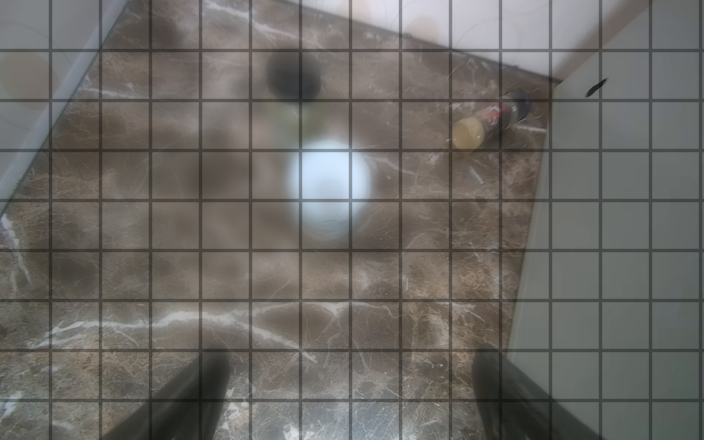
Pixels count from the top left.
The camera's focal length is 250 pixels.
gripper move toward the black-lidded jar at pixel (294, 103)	Left 41 mm / up 78 mm / forward 156 mm
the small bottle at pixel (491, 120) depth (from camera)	301 mm
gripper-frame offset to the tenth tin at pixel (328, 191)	Left 15 mm / up 12 mm / forward 143 mm
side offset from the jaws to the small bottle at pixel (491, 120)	Right 179 mm
